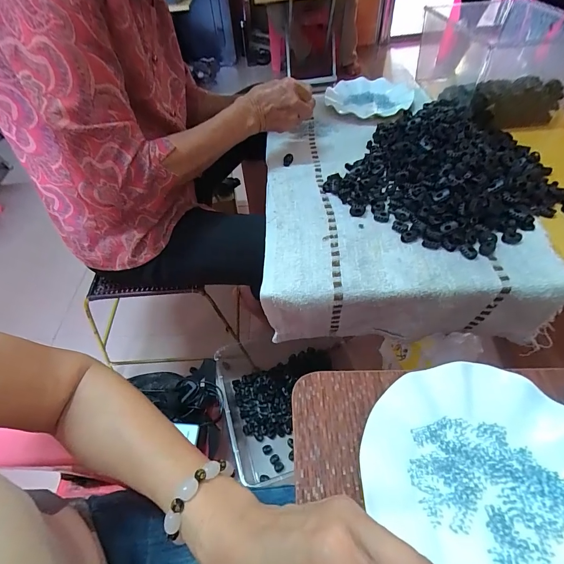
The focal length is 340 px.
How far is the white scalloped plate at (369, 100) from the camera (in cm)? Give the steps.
Edge pixels: (324, 97), (414, 99)
Actual size ≈ 20.2 cm
Size in pixels = √((414 - 324)² + (99 - 97)²) = 90 px
Distance from the camera = focal length × actual size / size in pixels = 340 × 20.2 / 90 = 76.3 cm
